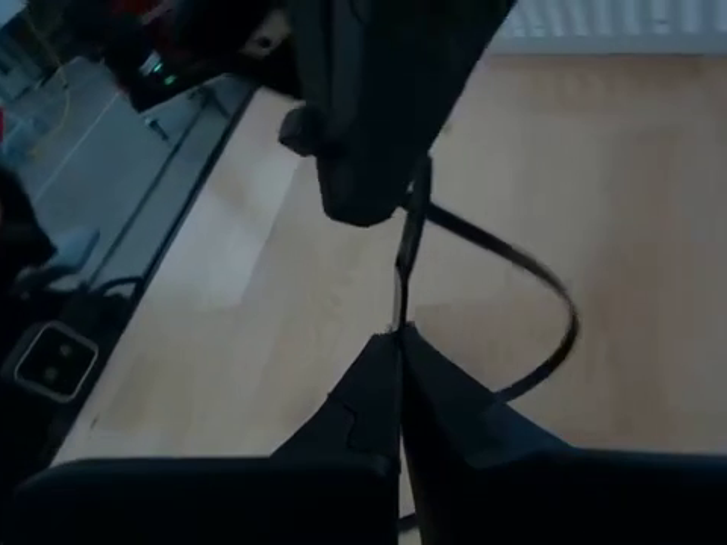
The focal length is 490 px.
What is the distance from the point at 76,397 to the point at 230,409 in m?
0.145

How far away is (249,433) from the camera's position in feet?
0.826

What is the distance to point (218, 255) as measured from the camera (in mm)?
371

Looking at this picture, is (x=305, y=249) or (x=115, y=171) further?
(x=115, y=171)

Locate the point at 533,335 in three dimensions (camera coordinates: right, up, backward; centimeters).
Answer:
(7.1, -2.6, -20.7)

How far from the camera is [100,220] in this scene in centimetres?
238.2

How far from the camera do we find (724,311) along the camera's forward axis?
177mm

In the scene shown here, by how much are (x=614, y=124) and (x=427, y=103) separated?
0.194 m

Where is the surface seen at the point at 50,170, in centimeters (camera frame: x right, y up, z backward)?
(-205.3, 67.1, -313.0)

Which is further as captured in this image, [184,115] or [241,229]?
[184,115]

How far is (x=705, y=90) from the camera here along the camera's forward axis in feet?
0.779

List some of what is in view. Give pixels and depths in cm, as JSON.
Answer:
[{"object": "ziptie", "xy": [509, 327], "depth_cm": 21.5}]

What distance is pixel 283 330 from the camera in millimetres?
286

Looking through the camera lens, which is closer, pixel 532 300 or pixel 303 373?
pixel 532 300

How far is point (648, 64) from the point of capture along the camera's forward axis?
26.6 centimetres

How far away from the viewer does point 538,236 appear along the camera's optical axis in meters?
0.236

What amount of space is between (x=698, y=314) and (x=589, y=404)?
0.167 feet

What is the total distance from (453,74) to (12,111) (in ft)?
14.167
